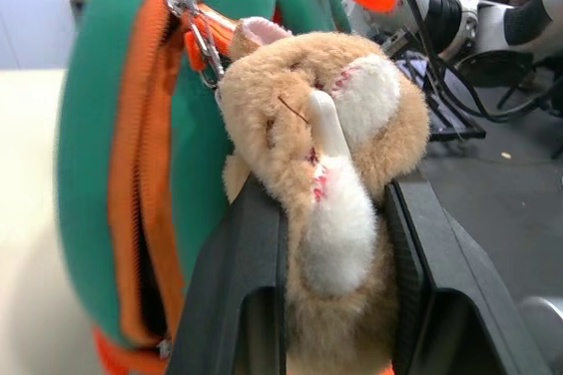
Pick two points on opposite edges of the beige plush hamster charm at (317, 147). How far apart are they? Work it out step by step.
Actual size: about 6.0 cm
Endpoints: (287, 327), (336, 34)
Size in pixels = sqrt((336 - 287)^2 + (327 - 34)^2) = 297 px
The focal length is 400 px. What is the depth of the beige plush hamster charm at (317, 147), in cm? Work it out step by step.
Distance = focal length * actual size / size in pixels = 400 * 6.0 / 297 = 8.1 cm
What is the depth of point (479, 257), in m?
0.062
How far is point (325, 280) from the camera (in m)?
0.066
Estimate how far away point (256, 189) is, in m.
0.071
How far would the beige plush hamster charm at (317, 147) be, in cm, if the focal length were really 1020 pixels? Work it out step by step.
Distance = focal length * actual size / size in pixels = 1020 * 6.0 / 297 = 20.6 cm
